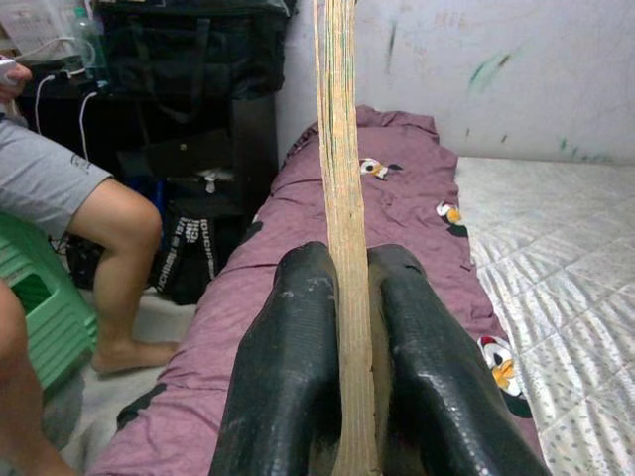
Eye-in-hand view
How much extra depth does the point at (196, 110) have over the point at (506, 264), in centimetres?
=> 26.8 cm
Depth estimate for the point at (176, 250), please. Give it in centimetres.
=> 122.2 cm
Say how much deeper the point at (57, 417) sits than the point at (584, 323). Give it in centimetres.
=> 30.6 cm
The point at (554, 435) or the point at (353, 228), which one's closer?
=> The point at (353, 228)
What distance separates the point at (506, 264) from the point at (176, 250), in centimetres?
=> 90.5 cm
